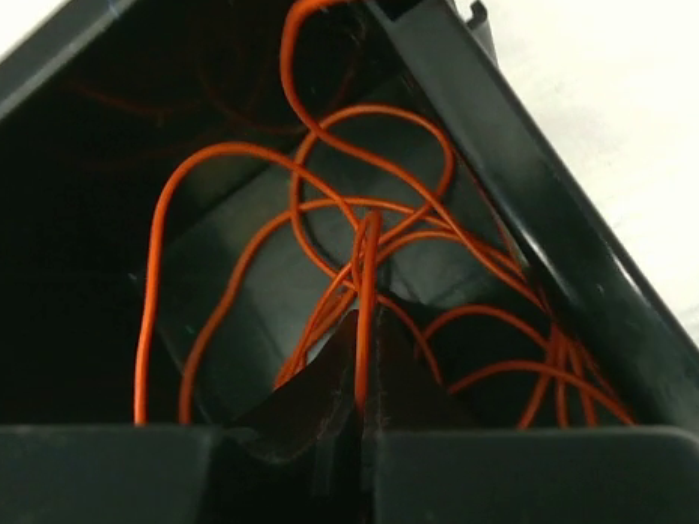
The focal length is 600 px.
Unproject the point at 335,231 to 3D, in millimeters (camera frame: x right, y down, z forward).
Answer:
(-3, -8, 156)

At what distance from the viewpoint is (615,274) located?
0.222ft

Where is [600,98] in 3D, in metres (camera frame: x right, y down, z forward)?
(0.062, -0.040, 0.141)

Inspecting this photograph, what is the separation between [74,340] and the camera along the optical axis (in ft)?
0.475

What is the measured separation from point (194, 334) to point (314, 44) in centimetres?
8.7

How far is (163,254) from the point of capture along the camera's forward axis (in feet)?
0.565

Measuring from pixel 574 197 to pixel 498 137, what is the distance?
0.039 feet

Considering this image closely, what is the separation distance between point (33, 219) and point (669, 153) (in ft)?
0.471

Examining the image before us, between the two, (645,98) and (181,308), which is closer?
(645,98)

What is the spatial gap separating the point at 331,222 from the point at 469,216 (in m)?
0.036

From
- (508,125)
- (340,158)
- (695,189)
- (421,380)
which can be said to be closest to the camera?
(508,125)

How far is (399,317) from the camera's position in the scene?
14.7cm

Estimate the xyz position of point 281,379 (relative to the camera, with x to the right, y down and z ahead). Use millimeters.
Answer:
(-17, 30, 157)

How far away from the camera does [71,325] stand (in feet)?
0.479

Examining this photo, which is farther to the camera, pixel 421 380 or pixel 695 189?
pixel 695 189

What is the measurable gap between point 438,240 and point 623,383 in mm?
82

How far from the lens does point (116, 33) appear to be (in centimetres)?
9.5

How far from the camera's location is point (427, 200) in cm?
14.7

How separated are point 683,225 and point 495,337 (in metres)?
0.052

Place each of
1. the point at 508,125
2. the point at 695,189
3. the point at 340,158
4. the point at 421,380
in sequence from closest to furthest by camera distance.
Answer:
1. the point at 508,125
2. the point at 421,380
3. the point at 695,189
4. the point at 340,158

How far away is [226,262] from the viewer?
165mm

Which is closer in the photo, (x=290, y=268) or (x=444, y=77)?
(x=444, y=77)

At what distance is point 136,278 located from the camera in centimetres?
17.5
